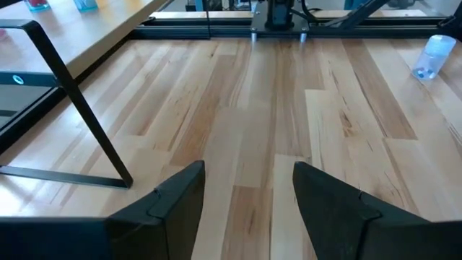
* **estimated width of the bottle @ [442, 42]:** 1.3 in
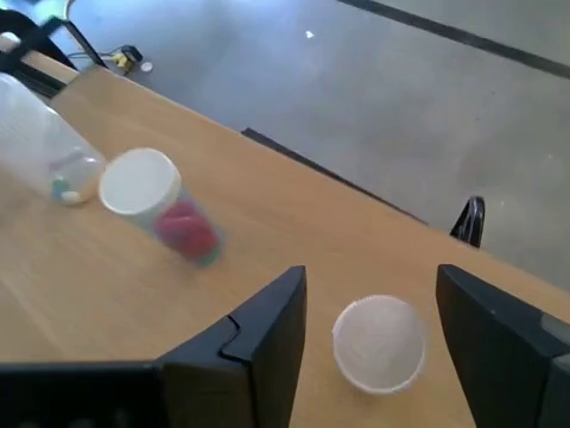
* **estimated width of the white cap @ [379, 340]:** 1.0 in
